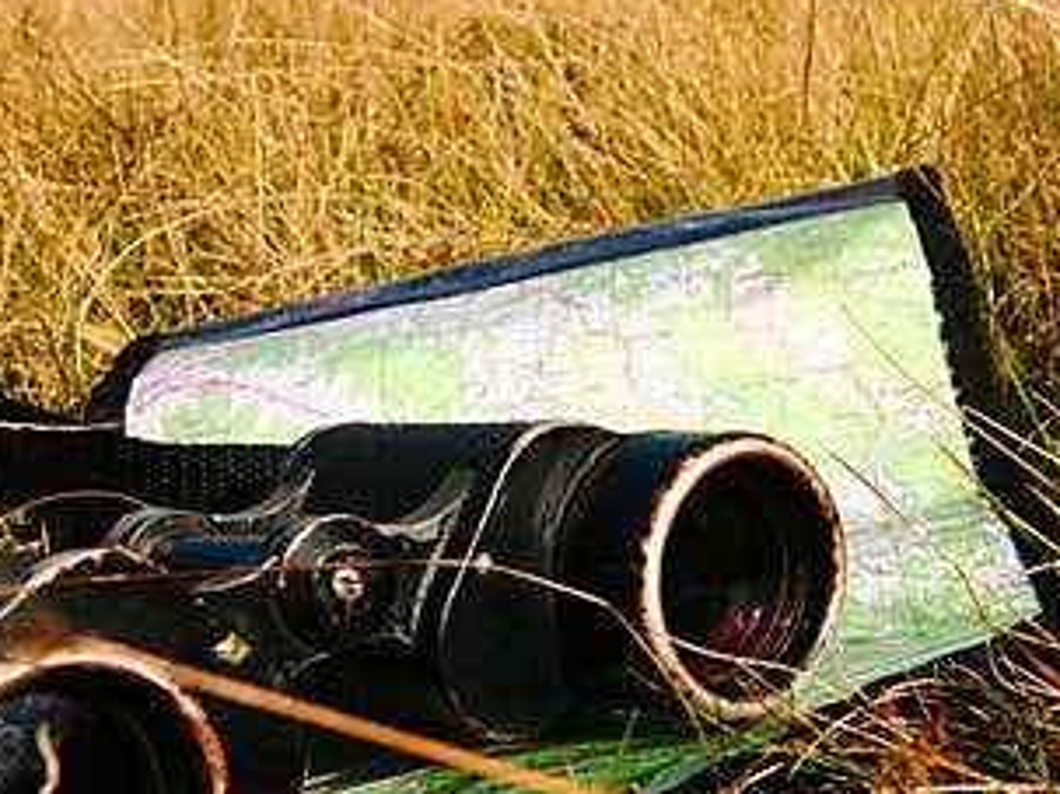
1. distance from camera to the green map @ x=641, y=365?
56.1 centimetres.
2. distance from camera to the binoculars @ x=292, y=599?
42.8 centimetres.
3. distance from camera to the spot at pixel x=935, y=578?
54.3 centimetres.
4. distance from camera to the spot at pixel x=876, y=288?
57.6 centimetres.
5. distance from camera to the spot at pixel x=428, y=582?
43.3 centimetres.
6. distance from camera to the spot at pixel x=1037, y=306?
64.0 centimetres.
